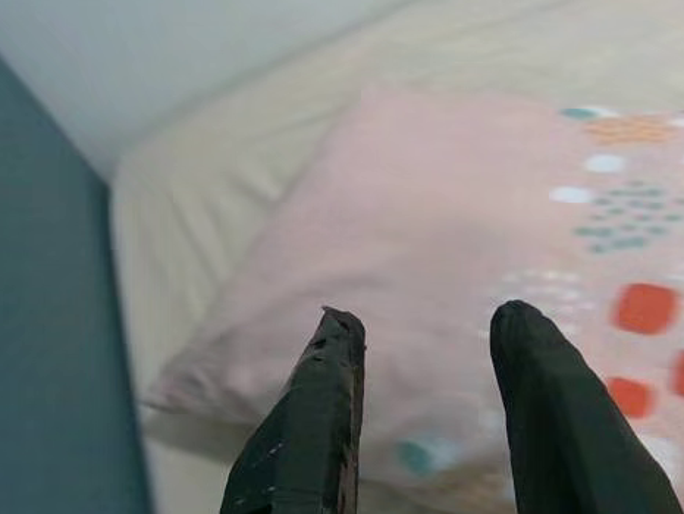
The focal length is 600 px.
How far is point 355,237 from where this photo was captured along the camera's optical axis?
1.425 ft

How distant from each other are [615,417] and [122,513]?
0.52 m

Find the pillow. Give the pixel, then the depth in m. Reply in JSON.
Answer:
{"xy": [552, 243], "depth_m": 0.355}

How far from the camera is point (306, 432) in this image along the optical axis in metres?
0.07

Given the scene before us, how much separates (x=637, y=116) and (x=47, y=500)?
0.50 metres

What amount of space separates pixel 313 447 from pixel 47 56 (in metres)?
0.92

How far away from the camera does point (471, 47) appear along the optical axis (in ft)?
2.69

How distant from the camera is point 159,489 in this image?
53.5cm

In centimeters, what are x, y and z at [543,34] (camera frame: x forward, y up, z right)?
(79.8, 29.8, 27.1)

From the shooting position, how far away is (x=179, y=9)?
862 millimetres

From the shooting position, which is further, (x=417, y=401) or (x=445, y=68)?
(x=445, y=68)

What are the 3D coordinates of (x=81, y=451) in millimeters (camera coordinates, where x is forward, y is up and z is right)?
(497, -160, -214)

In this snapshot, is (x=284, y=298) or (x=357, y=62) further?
(x=357, y=62)

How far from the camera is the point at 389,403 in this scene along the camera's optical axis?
14.59 inches

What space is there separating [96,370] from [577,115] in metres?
0.49

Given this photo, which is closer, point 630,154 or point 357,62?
point 630,154

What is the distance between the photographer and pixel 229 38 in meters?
0.90

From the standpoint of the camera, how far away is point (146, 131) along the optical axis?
933 millimetres
